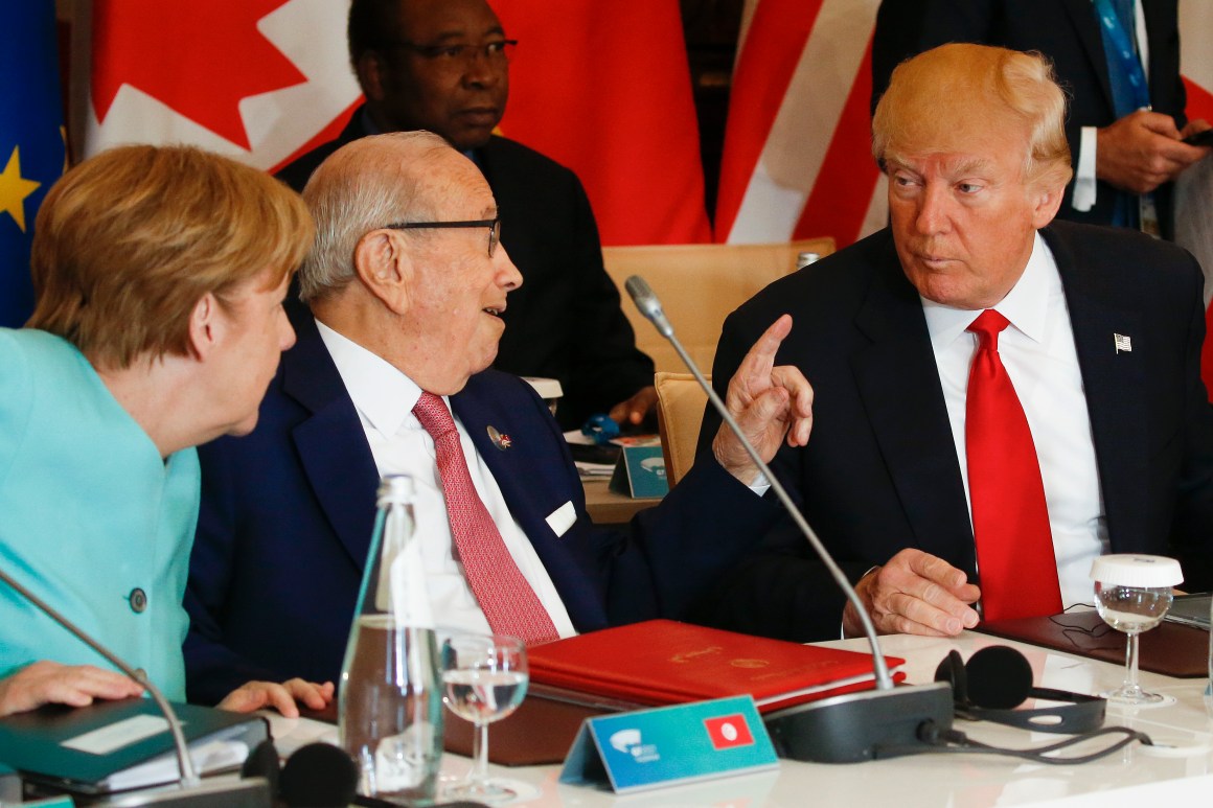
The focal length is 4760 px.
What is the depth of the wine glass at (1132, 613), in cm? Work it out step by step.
Edge pixels: (1136, 553), (1136, 705)
True size ≈ 14.7 cm
Size in pixels = 705 − 553 = 152 px
Depth = focal length × true size / size in pixels = 4760 × 14.7 / 152 = 460.3 cm
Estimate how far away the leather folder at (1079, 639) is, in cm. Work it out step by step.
Edge pixels: (978, 626), (1206, 672)
True size ≈ 23.5 cm
Size in pixels = √((1206 − 978)² + (672 − 626)²) = 233 px
Depth = focal length × true size / size in pixels = 4760 × 23.5 / 233 = 480.1 cm
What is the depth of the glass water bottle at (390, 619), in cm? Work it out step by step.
Edge pixels: (390, 476), (390, 800)
True size ≈ 28.6 cm
Size in pixels = 800 − 476 = 324 px
Depth = focal length × true size / size in pixels = 4760 × 28.6 / 324 = 420.2 cm
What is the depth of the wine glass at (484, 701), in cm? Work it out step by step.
Edge pixels: (487, 635), (495, 804)
True size ≈ 15.2 cm
Size in pixels = √((495 − 487)² + (804 − 635)²) = 169 px
Depth = focal length × true size / size in pixels = 4760 × 15.2 / 169 = 428.1 cm
